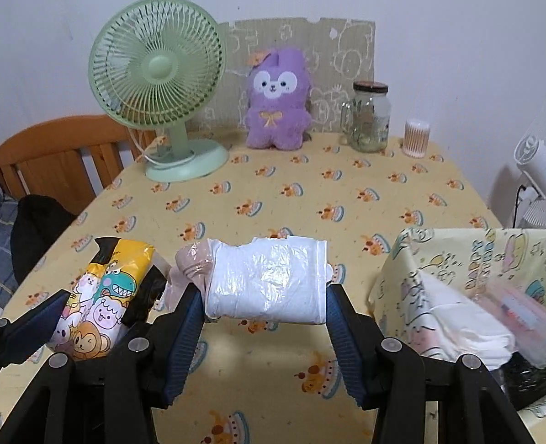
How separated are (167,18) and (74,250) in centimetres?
37.0

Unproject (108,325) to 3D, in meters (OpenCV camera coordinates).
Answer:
(-0.072, 0.046, 0.103)

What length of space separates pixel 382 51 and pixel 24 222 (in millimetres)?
1066

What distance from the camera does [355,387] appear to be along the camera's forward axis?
0.072 m

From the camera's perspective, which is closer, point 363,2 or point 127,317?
point 127,317

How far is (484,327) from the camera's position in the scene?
0.134 metres

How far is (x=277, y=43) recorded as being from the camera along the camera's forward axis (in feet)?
1.779

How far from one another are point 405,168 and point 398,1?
1.297 feet

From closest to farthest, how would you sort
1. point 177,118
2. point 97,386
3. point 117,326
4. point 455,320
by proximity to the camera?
point 97,386
point 117,326
point 455,320
point 177,118

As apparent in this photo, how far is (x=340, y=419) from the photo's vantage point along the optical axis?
172mm

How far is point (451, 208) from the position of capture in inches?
14.95

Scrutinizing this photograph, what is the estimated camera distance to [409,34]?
483 millimetres

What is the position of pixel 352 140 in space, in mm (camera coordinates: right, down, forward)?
(168, -172, 563)

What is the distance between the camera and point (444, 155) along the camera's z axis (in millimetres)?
542

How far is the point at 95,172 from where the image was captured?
2.542ft

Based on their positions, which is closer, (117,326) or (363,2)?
(117,326)

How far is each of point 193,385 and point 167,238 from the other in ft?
0.696
